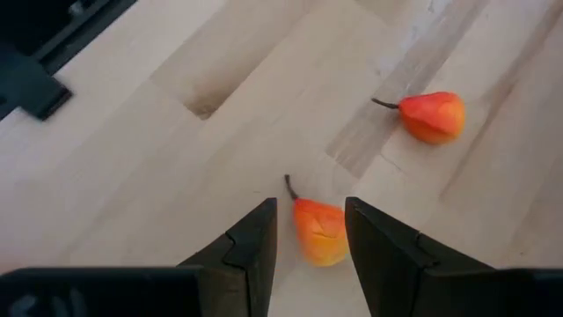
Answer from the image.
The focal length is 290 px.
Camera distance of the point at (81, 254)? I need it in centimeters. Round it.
About 15 cm
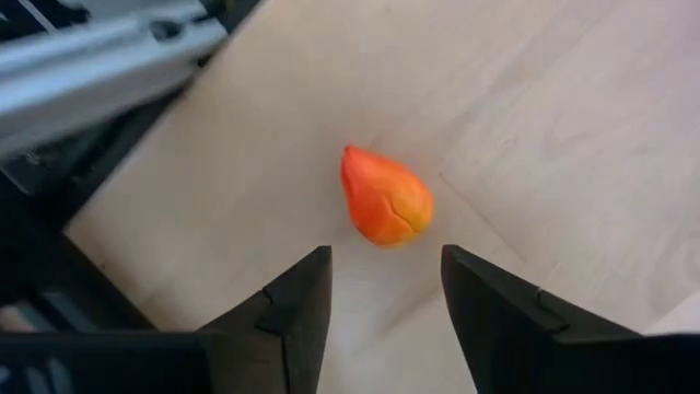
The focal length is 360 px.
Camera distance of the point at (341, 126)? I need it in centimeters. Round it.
About 13 cm
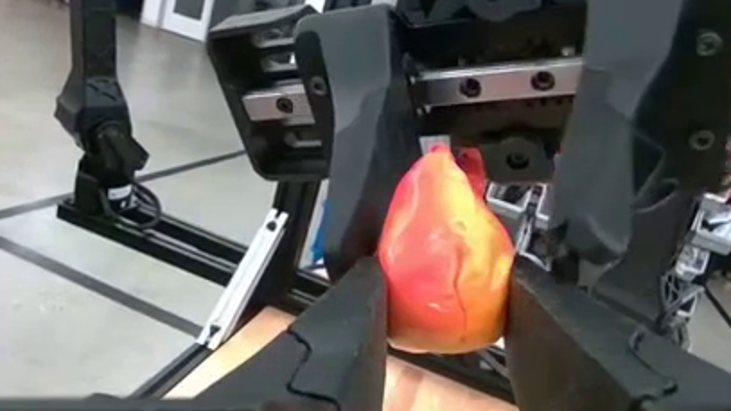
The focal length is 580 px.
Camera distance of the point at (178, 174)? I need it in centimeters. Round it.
About 330 cm
